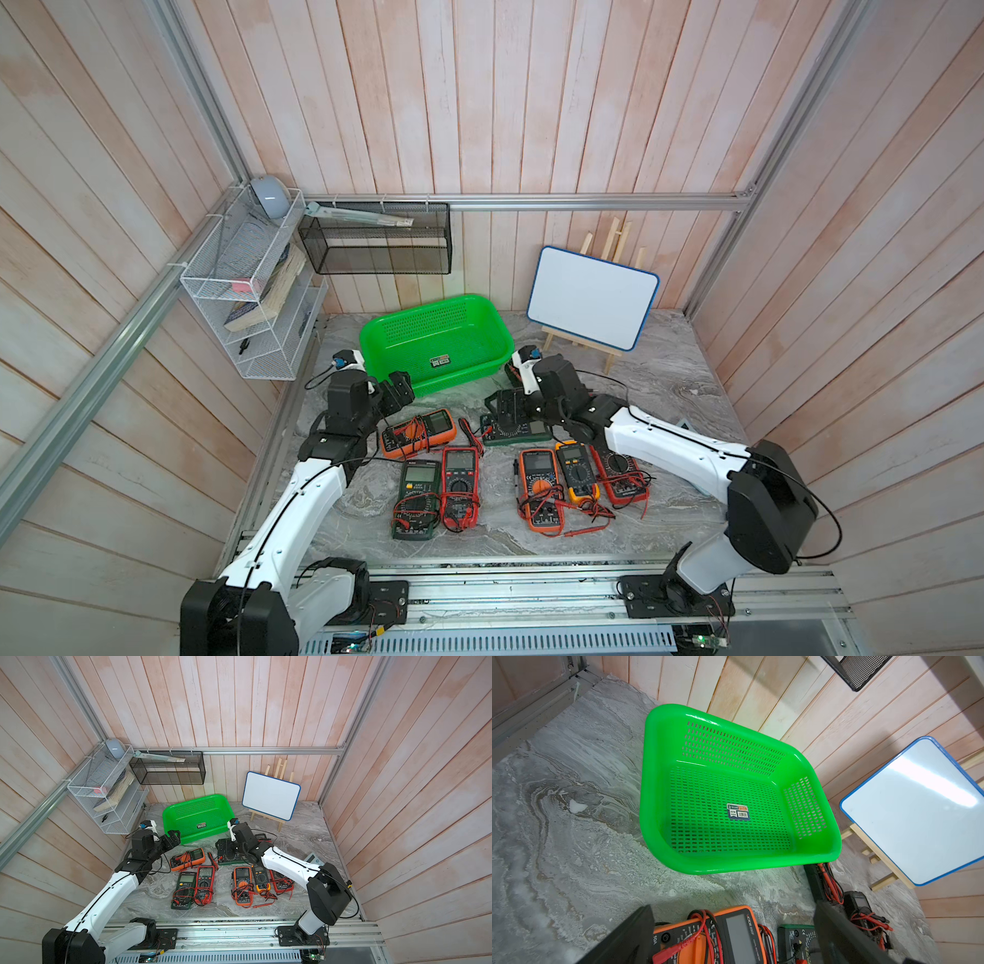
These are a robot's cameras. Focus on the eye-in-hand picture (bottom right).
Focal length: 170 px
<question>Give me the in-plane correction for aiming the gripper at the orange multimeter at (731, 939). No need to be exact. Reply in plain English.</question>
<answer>Jog 3 mm to the left and 151 mm down.</answer>
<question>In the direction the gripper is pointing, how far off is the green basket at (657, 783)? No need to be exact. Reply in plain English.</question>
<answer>147 mm or so.</answer>
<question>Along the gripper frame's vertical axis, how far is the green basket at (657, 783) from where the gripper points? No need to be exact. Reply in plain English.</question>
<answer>That's 21 mm up, gripper frame.</answer>
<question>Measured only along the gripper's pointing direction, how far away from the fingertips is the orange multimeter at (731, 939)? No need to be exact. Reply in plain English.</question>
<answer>About 70 mm along the axis.</answer>
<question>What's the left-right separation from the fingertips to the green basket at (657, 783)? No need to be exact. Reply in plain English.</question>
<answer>Maybe 96 mm to the left.</answer>
